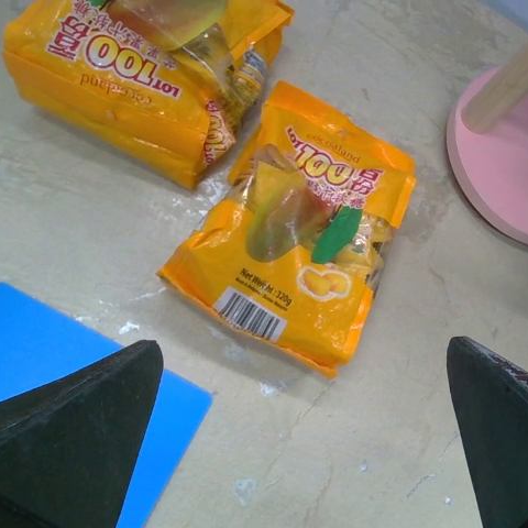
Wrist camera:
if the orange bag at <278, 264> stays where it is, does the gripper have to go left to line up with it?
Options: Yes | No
Yes

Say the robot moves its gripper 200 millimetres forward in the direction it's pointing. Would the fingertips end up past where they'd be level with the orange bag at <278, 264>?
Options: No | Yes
Yes

